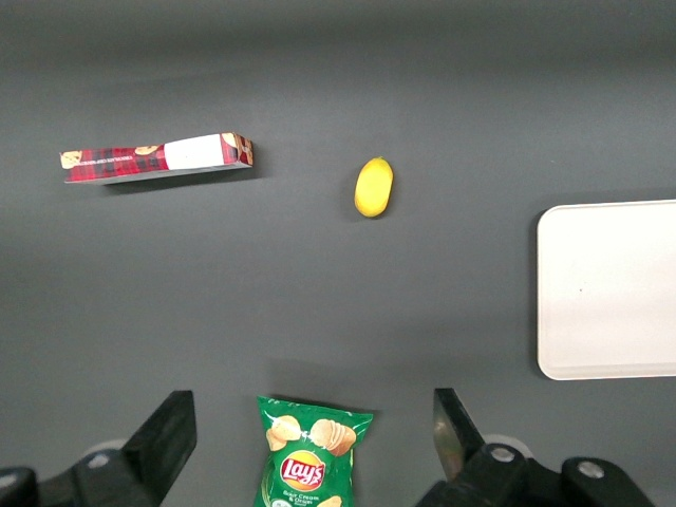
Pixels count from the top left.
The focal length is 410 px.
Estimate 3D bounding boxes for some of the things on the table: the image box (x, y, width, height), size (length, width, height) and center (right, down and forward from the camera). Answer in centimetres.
1. red cookie box: [60, 132, 193, 52]; [24.4, 4.7, 8.6]; [-24.1, -12.8, 57.8] cm
2. yellow lemon: [355, 157, 38, 61]; [8.0, 4.8, 4.1]; [5.0, -9.5, 59.3] cm

